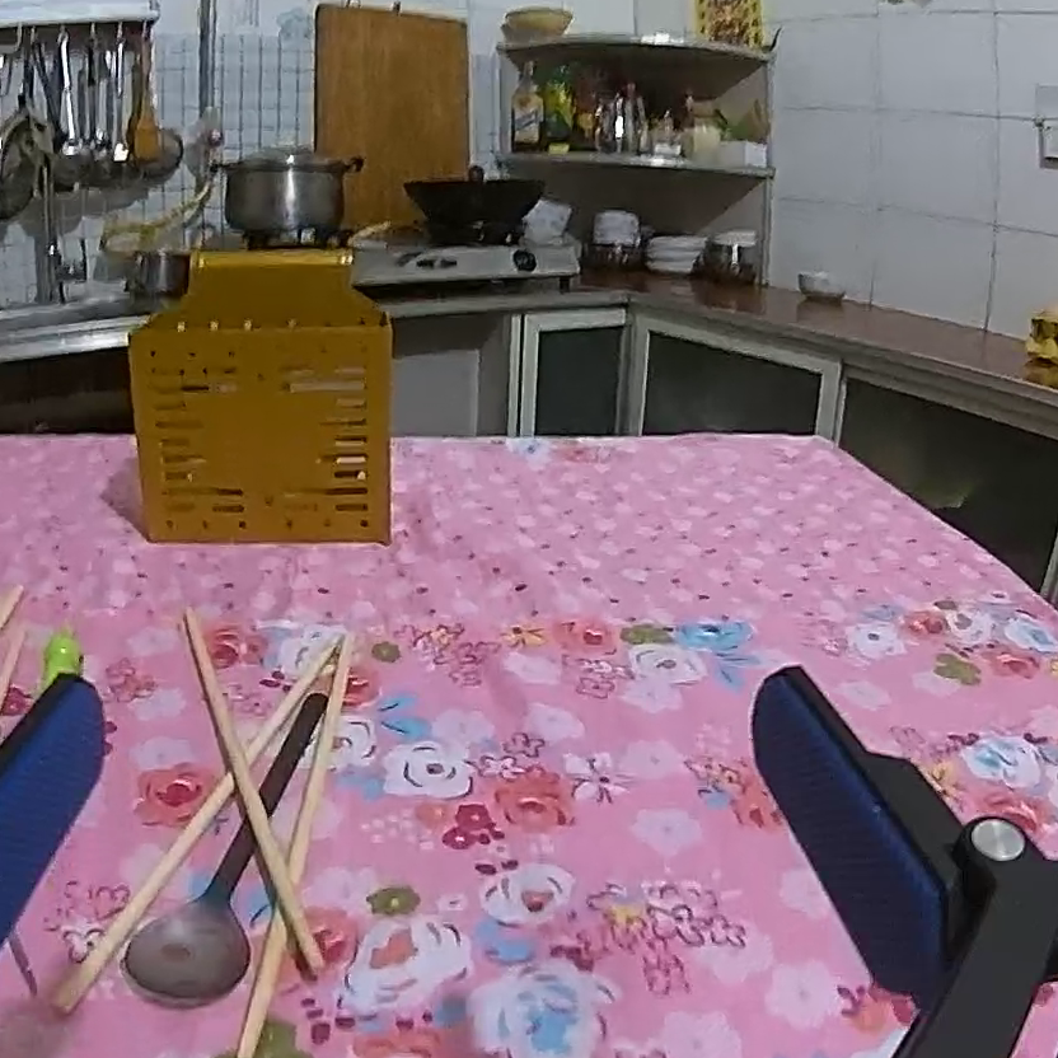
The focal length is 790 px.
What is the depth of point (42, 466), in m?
0.570
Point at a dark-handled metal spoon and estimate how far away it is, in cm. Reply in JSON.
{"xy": [185, 955], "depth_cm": 18.8}
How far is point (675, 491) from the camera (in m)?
0.550
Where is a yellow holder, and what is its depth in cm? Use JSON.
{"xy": [263, 387], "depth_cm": 43.9}
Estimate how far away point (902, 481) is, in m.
1.182
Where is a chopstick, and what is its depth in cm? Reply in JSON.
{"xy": [341, 674], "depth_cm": 33.3}
